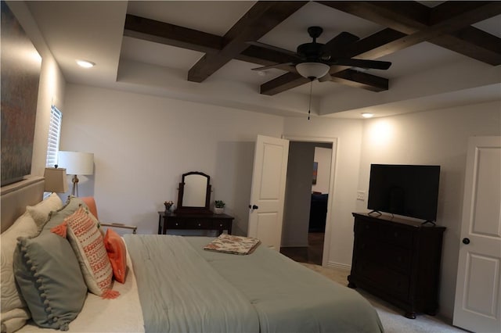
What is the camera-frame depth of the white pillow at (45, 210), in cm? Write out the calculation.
Edge pixels: (32, 218), (60, 198)
Actual size parallel to the image plane ≈ 21.8 cm
Size in pixels = √((60 - 32)² + (218 - 198)²) = 34 px
Focal length ≈ 340 px
Depth = focal length · actual size / size in pixels = 340 · 21.8 / 34 = 218.0 cm
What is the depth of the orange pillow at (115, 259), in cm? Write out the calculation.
Edge pixels: (108, 228), (124, 283)
Actual size parallel to the image plane ≈ 35.8 cm
Size in pixels = √((124 - 108)² + (283 - 228)²) = 57 px
Depth = focal length · actual size / size in pixels = 340 · 35.8 / 57 = 213.5 cm
